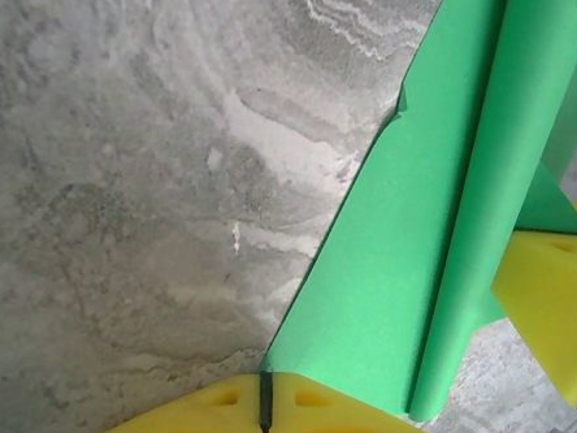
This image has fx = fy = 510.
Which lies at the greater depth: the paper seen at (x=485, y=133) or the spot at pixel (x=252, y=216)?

The paper seen at (x=485, y=133)

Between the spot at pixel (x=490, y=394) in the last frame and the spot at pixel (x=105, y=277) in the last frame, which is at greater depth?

The spot at pixel (x=490, y=394) in the last frame

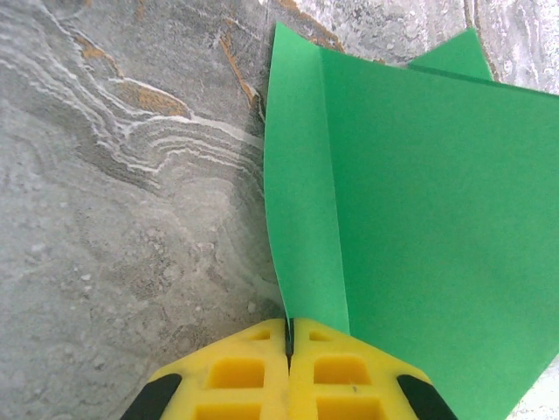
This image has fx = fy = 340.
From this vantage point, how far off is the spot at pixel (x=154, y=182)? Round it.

Around 3in

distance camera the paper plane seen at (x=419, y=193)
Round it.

Around 4in

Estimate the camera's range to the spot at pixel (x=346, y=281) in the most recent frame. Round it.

Around 4in

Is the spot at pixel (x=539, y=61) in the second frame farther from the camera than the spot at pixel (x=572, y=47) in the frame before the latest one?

Yes

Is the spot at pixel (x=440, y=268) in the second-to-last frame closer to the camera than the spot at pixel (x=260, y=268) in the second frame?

No

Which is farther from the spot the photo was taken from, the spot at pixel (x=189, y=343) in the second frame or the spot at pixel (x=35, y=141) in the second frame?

The spot at pixel (x=189, y=343) in the second frame

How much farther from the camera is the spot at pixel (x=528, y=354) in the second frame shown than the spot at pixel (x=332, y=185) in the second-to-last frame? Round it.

2in

